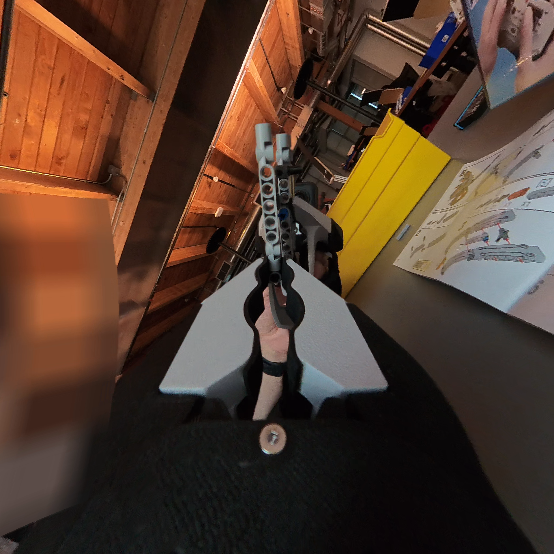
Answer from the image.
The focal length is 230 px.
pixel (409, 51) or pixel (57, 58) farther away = pixel (409, 51)
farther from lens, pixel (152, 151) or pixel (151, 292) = pixel (151, 292)
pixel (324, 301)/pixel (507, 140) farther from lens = pixel (507, 140)
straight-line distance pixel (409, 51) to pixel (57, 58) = 616 centimetres
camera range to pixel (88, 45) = 187 centimetres
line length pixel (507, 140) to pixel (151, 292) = 426 centimetres
